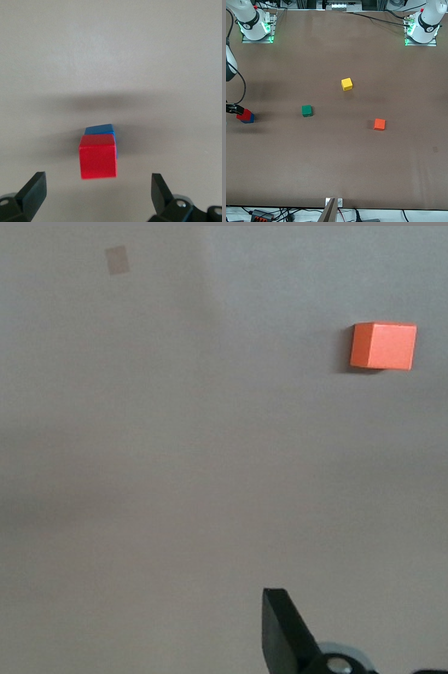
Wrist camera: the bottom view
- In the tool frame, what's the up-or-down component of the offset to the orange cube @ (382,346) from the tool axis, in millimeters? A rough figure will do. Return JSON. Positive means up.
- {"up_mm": 114}
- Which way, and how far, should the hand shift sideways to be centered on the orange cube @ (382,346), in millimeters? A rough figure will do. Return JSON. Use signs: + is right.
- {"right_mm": 253}
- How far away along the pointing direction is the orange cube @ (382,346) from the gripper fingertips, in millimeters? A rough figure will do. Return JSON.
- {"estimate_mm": 349}
